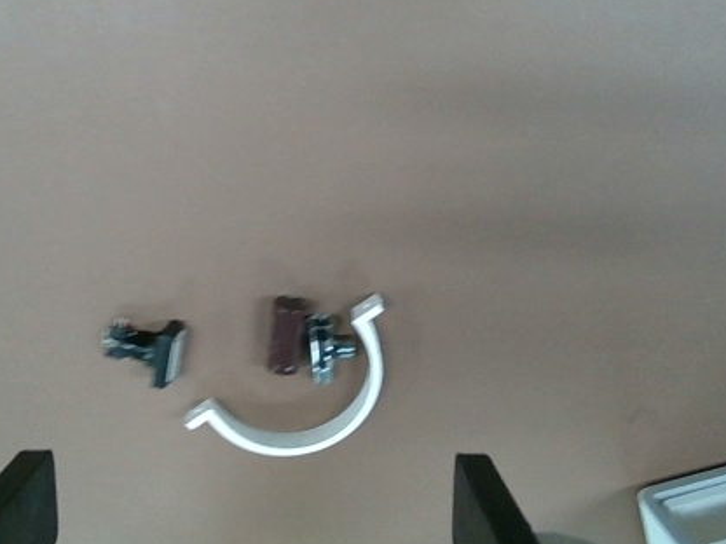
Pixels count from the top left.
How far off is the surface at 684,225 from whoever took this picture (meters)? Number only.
0.586

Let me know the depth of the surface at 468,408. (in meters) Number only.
0.629

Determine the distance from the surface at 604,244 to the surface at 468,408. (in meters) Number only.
0.186

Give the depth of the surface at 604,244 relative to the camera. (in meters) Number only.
0.585

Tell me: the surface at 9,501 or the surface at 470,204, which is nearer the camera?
surface at 9,501

